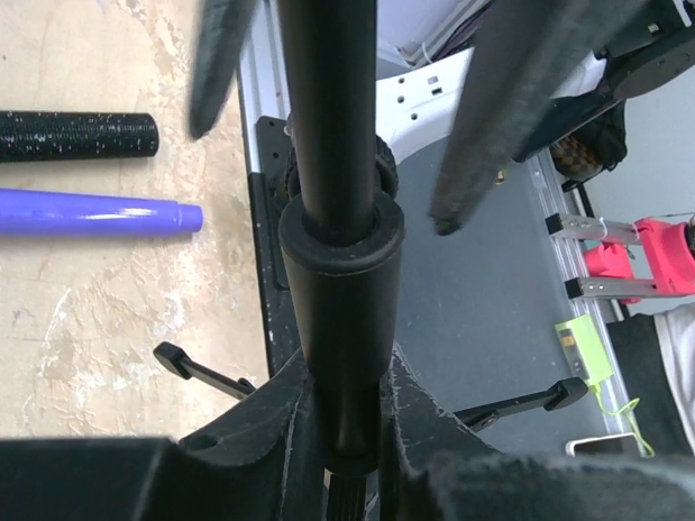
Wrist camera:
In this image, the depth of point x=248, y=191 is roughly 51 cm.
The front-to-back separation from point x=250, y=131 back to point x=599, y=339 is 15 cm.
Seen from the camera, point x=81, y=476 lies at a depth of 3 cm.
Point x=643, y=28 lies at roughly 35 cm from the camera.
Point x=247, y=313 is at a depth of 46 cm.
